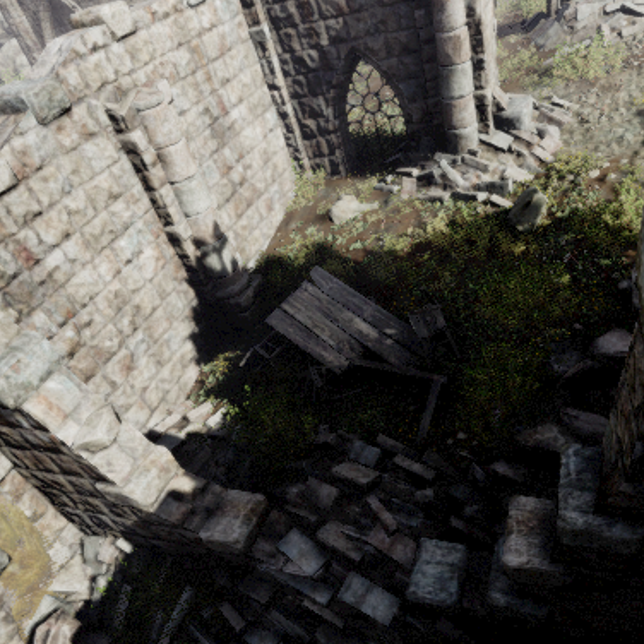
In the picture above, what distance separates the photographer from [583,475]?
440 cm

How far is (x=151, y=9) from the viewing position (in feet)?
34.0

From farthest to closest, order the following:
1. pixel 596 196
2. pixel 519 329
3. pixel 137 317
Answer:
pixel 596 196 → pixel 137 317 → pixel 519 329

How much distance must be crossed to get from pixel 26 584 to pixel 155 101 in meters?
7.68

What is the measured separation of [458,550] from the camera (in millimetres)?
6576

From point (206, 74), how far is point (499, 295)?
7219mm

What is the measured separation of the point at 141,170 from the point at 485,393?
22.3 feet

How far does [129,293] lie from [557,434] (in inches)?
286

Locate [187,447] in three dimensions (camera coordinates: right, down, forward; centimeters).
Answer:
(-231, 224, 962)

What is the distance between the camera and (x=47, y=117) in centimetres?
840

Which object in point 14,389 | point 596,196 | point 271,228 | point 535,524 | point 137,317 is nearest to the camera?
point 535,524

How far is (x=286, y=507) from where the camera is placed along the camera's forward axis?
7.84m

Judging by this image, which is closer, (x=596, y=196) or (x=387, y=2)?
(x=596, y=196)

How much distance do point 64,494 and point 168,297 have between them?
4.07 metres

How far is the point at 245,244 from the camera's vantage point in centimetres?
1291

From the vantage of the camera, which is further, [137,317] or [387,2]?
[387,2]

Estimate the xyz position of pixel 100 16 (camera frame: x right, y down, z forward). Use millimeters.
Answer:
(-3371, -4652, 9413)

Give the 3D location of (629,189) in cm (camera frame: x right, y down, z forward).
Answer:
(554, -234, 969)

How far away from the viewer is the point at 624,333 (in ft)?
26.3

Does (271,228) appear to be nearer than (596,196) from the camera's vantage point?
No

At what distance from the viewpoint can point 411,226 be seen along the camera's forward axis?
12.0 m

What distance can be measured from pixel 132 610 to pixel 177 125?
25.4ft

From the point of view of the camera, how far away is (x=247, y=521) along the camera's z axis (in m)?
7.24
